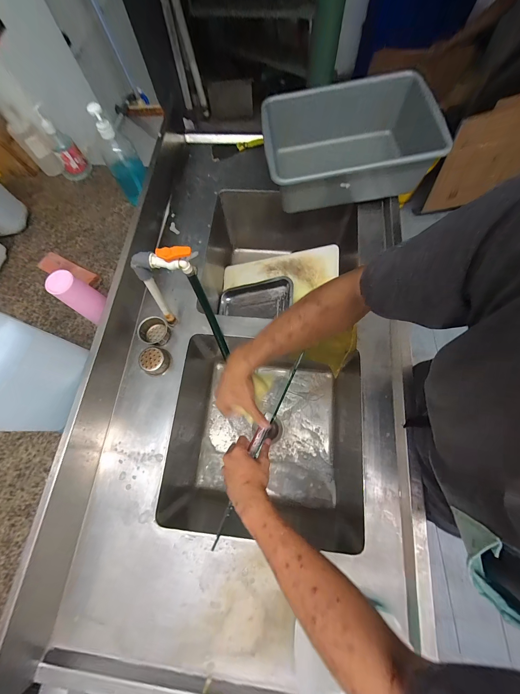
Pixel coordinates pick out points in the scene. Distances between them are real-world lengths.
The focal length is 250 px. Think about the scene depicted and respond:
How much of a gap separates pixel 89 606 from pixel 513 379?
0.813 metres

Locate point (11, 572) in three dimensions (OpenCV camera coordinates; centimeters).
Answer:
(-51.4, 46.6, 51.9)

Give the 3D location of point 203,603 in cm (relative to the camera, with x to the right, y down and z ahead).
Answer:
(-11.4, 51.6, 50.6)

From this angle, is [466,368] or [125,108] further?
[125,108]

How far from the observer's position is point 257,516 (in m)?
0.377

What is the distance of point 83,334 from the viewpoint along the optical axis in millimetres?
680

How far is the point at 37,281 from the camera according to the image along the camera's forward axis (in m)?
0.736

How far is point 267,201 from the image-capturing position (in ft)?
2.811

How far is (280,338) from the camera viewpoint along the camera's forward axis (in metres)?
0.410

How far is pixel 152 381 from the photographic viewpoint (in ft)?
2.124

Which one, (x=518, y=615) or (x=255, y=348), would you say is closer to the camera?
(x=518, y=615)

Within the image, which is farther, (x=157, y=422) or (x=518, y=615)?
(x=157, y=422)

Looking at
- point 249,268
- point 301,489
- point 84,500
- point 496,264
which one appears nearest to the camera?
point 496,264

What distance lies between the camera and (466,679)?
0.214 m

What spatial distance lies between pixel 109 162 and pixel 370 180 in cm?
71.1

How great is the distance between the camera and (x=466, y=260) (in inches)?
8.53

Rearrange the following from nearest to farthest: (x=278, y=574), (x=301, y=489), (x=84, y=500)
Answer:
(x=278, y=574), (x=84, y=500), (x=301, y=489)

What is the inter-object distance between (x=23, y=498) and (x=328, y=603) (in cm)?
66.1

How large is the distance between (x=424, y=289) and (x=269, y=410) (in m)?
0.715

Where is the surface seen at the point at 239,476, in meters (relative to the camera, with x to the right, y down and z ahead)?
(-0.035, 0.222, 0.430)

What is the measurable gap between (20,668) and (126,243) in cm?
90.6

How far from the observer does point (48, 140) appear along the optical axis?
0.788 metres

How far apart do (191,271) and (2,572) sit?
0.732 metres
